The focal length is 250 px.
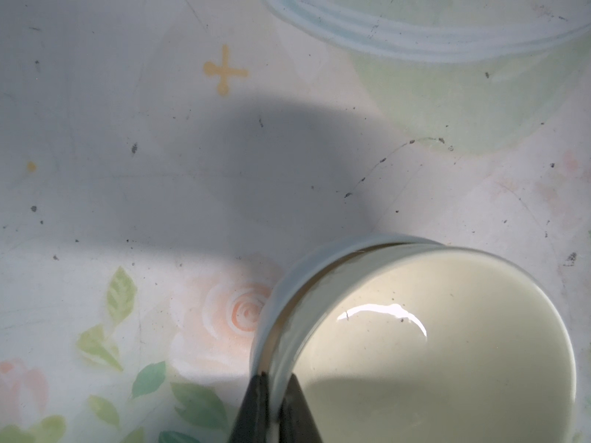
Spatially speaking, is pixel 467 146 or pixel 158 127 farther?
pixel 467 146

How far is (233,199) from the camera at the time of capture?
0.480ft

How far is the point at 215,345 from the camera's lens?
152 millimetres

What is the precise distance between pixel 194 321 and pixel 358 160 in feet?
0.46

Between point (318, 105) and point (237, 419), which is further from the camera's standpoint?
point (318, 105)

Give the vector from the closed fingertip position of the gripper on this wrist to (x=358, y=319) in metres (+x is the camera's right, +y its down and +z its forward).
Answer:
(0.040, -0.008, 0.036)

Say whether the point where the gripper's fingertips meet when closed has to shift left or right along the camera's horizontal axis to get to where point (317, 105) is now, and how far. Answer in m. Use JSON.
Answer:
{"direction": "right", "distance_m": 0.020}

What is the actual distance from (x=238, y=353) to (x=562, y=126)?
26.9cm

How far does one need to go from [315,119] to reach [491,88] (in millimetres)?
122

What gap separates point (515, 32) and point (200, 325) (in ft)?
0.88

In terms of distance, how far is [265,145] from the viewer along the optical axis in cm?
14.8

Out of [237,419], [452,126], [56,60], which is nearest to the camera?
[237,419]

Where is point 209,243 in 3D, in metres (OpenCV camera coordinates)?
(-0.052, 0.013, 0.145)

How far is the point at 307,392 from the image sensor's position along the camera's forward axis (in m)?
0.11

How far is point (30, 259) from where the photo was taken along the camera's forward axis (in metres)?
0.12

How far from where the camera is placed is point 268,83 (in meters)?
0.14

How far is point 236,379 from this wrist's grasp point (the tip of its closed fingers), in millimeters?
85

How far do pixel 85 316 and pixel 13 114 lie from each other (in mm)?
106

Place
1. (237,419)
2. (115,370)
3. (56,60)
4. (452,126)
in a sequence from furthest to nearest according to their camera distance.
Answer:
(452,126) → (115,370) → (56,60) → (237,419)

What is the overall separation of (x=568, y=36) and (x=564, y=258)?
0.15 meters

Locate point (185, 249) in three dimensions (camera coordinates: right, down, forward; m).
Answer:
(-0.066, 0.016, 0.142)

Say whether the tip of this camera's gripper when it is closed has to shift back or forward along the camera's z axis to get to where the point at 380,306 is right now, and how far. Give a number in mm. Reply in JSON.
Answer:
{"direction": "forward", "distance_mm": 36}

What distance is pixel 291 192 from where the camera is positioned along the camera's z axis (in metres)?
0.15

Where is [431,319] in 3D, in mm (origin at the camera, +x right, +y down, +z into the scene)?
(65, 45, 124)

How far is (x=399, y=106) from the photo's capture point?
0.17 metres

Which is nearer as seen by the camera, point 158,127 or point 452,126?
point 158,127

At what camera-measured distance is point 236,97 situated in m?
0.14
